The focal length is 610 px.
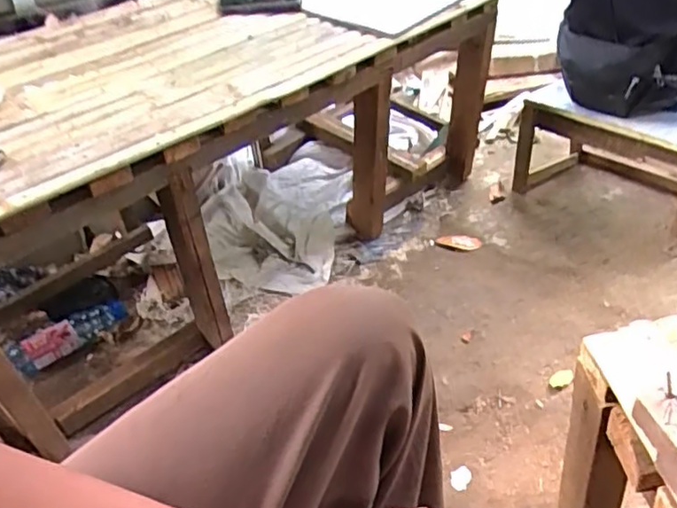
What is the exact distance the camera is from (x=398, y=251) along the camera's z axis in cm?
132.5

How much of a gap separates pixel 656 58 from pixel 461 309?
0.630 meters

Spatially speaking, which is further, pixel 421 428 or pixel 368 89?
pixel 368 89

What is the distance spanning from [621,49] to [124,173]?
3.296 ft

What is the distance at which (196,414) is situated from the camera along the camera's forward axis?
0.394 meters

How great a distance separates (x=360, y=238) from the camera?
138.2 centimetres

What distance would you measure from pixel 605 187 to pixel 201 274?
107.5 centimetres

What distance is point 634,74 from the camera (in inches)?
47.08

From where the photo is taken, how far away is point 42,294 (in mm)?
1266

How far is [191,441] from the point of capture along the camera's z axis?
0.388 meters

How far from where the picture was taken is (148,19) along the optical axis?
1.090 metres

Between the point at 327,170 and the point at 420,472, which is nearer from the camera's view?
the point at 420,472

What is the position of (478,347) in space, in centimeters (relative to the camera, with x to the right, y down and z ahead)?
(26.0, 17.3, 108.8)

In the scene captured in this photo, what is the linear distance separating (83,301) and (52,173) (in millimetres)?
544

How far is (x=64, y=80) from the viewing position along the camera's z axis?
938mm

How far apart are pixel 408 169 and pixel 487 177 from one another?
31.0 centimetres

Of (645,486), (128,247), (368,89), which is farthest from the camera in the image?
(128,247)

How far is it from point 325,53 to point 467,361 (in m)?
0.581

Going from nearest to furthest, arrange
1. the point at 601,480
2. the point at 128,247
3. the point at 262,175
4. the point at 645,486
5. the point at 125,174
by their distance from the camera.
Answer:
the point at 645,486, the point at 601,480, the point at 125,174, the point at 128,247, the point at 262,175

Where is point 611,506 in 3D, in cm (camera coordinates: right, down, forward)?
(27.7, 25.6, 57.4)

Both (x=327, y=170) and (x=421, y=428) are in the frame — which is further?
(x=327, y=170)

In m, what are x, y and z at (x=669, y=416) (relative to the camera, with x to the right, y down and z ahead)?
(0.230, 0.113, 0.396)

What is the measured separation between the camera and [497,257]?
130.1 cm
